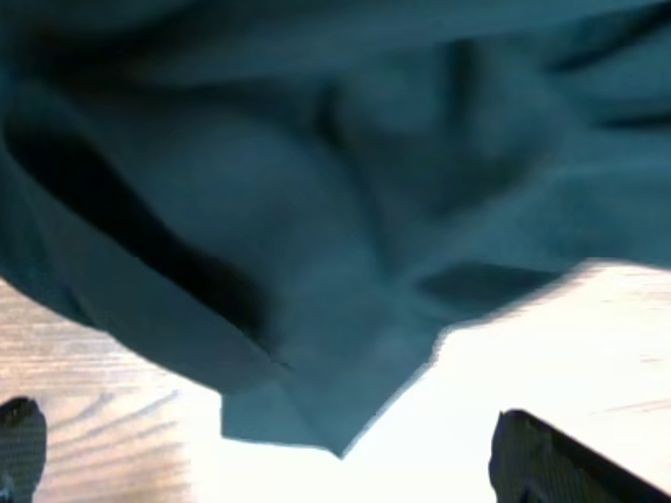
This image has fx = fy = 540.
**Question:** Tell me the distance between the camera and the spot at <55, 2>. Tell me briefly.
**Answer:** Approximately 14.7 centimetres.

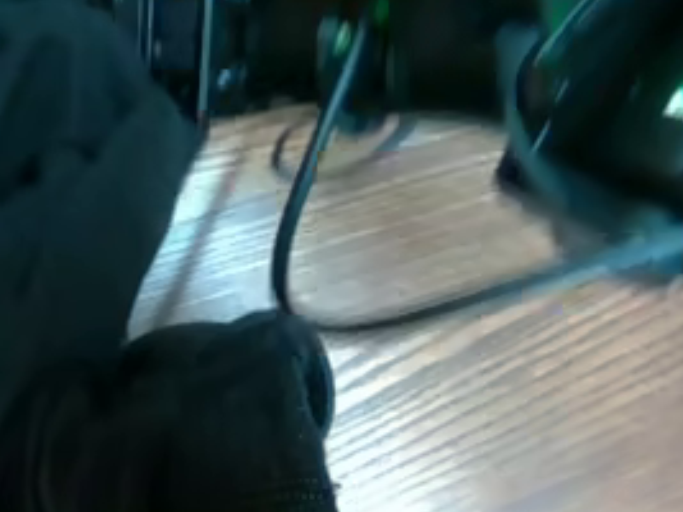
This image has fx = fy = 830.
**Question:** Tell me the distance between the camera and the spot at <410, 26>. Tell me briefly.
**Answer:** Approximately 27.6 centimetres.

